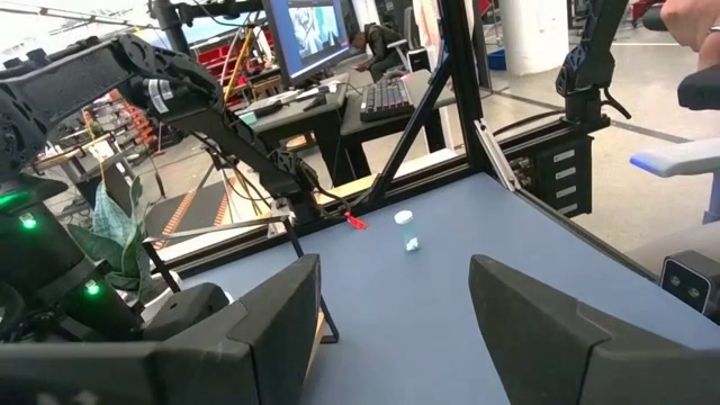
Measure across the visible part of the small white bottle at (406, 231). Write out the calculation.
Actual size ≈ 6.7 cm
Edge pixels: (402, 210), (411, 251)
Size in pixels = √((411 − 402)² + (251 − 210)²) = 42 px
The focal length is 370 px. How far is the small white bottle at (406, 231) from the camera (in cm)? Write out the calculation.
Distance = focal length × actual size / size in pixels = 370 × 6.7 / 42 = 59.0 cm
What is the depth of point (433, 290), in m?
0.484
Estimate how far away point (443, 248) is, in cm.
55.8
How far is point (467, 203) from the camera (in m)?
0.654
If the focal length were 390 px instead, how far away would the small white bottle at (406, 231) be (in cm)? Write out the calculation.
Distance = focal length × actual size / size in pixels = 390 × 6.7 / 42 = 62.2 cm
